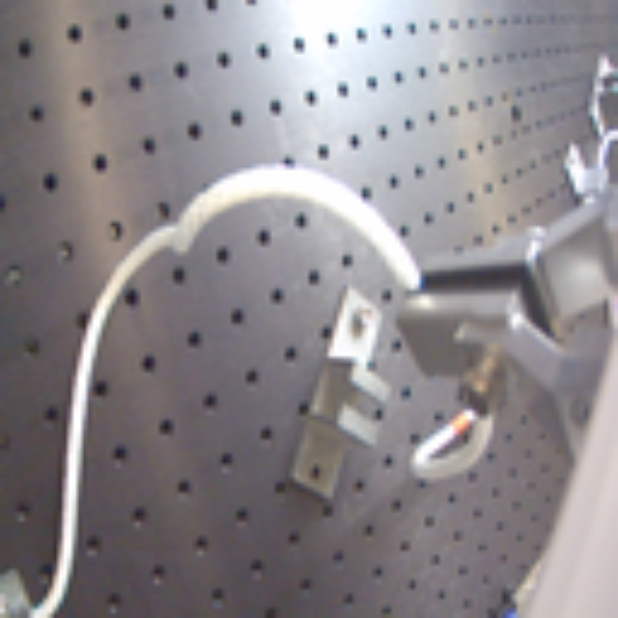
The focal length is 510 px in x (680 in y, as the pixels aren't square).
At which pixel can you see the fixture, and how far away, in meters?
[350,388], 0.263 meters

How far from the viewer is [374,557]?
300mm

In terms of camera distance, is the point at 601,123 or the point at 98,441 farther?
the point at 601,123

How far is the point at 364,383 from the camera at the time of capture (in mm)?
260

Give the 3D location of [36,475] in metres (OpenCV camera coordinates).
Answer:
(-0.120, 0.053, 0.193)

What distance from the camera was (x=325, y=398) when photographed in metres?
0.270

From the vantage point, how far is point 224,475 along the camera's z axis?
0.803 ft

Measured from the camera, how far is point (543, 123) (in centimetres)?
41.9

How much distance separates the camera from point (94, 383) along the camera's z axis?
0.210 metres

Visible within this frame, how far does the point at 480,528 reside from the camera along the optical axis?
0.361 meters

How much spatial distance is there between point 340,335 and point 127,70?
154 mm

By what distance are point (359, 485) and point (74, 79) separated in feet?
0.751

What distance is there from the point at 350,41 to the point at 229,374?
0.544 ft

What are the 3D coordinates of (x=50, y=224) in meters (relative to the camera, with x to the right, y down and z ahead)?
(-0.113, -0.029, 0.198)

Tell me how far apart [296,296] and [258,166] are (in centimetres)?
5.5

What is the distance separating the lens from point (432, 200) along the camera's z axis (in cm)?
32.9

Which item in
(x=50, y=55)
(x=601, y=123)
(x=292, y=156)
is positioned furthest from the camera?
(x=601, y=123)

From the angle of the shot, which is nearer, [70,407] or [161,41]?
[70,407]
